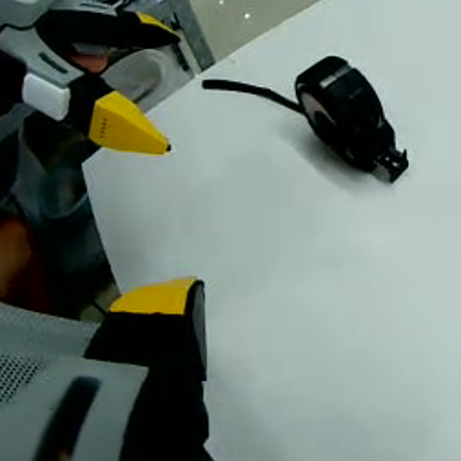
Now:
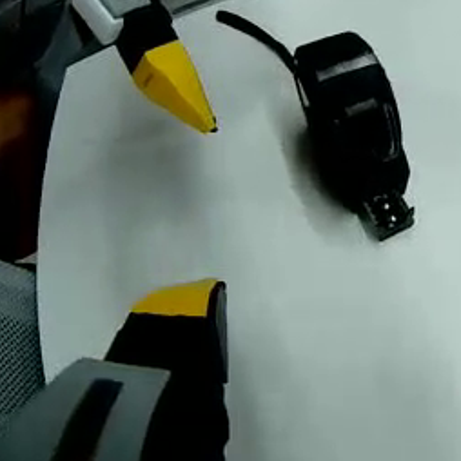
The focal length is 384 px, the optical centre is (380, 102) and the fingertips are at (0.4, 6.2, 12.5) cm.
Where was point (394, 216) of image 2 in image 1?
[395, 162]
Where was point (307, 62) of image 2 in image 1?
[309, 81]
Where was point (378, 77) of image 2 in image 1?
[358, 75]
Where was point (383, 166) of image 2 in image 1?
[378, 131]
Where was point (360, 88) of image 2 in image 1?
[350, 84]
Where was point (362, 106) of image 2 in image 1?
[356, 93]
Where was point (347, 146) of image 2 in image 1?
[356, 123]
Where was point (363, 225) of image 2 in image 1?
[377, 177]
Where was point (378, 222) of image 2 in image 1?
[387, 168]
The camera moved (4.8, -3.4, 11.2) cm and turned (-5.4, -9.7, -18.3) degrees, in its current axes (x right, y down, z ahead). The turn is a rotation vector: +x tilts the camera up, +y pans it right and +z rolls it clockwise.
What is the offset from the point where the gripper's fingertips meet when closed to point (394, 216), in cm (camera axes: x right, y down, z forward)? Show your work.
Same point in image 1: (395, 162)
Lens distortion: small
Without the rotation = (395, 162) rotated by (5.4, 9.7, 18.3) degrees = (445, 139)
Parallax in y = 139 - 216 = -77 px
Pixels from centre = 139 - 102 = 37 px
Depth = (focal length * move down - pixels from centre * move ahead) / parallax = (384 * (-3.4) - 37 * 11.2) / (-77) = (-1305.6 - 414.4) / (-77) = -1720 / (-77) = 22.3 cm
Right of the camera: about 0.9 cm
Down from the camera: about 6.8 cm
From the fingertips = (right, down, depth) - fingertips = (0.9, 6.8, 22.3) - (0.4, 6.2, 12.5) = (0.5, 0.6, 9.8) cm
Would the fingertips close on that exact spot? no
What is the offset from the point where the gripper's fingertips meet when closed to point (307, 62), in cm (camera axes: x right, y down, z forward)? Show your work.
Same point in image 1: (309, 81)
Lens distortion: small
Without the rotation = (309, 81) rotated by (5.4, 9.7, 18.3) degrees = (389, 35)
Parallax in x = 389 - 307 = 82 px
Pixels from centre = 389 - 380 = 9 px
Depth = (focal length * move right - pixels from centre * move ahead) / parallax = (384 * 4.8 - 9 * 11.2) / 82 = (1843.2 - 100.8) / 82 = 1742.4 / 82 = 21.2 cm
Right of the camera = (x - centre x) * depth / focal length = (307 - 380) * 21.2 / 384 = -4.0 cm
Down from the camera = (y - centre y) * depth / focal length = (62 - 102) * 21.2 / 384 = -2.2 cm
From the fingertips = (right, down, depth) - fingertips = (-4.0, -2.2, 21.2) - (0.4, 6.2, 12.5) = (-4.4, -8.4, 8.7) cm
Would the fingertips close on that exact spot? no
